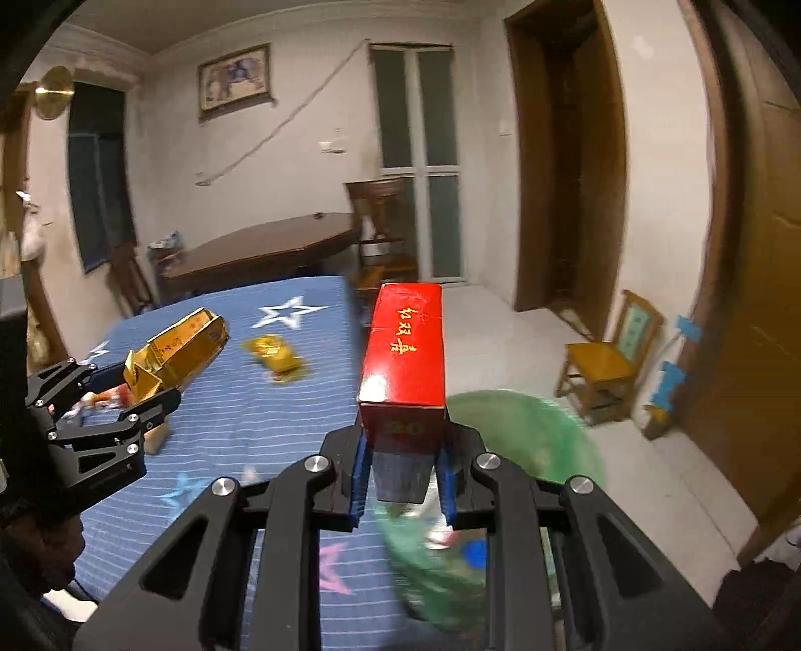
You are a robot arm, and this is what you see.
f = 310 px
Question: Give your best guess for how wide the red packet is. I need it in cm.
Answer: roughly 2.3cm

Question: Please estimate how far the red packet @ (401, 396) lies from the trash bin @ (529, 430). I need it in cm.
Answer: roughly 33.3cm

